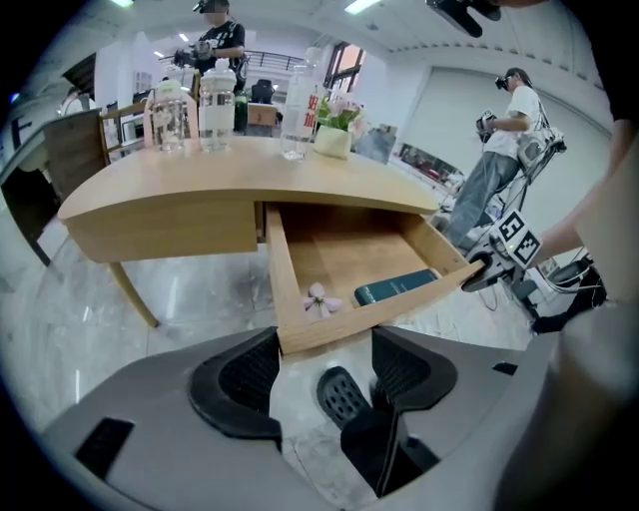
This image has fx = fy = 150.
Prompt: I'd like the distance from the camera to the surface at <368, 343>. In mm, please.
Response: around 488 mm

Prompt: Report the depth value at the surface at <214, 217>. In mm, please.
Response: around 154 mm

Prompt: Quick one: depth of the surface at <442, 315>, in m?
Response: around 0.625 m

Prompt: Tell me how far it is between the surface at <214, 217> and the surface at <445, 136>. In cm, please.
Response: around 328.3 cm

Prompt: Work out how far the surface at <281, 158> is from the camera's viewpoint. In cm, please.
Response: around 26.1 cm

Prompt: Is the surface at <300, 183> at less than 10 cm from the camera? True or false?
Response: false

